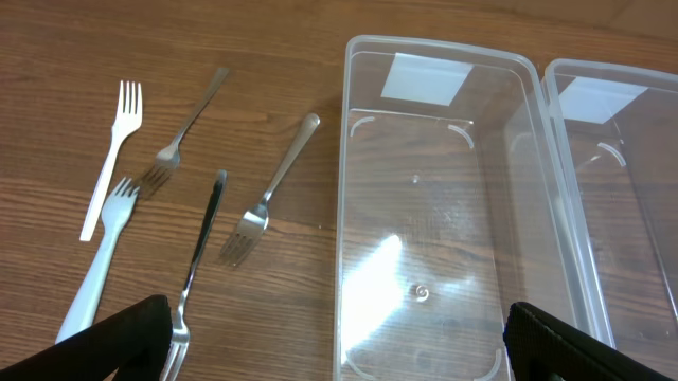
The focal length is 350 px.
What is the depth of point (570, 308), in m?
0.26
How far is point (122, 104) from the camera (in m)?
0.37
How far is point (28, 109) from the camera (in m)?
0.36
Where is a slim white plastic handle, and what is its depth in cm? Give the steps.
Location: (97, 200)
Endpoints: (84, 240), (118, 138)
Apparent span = sqrt((118 - 84)^2 + (240 - 138)^2) = 108 px
True span: about 10.8 cm
Depth = focal length * true span / apparent span = 350 * 10.8 / 108 = 35.0 cm
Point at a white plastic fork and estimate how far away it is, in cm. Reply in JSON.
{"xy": [130, 102], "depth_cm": 37.4}
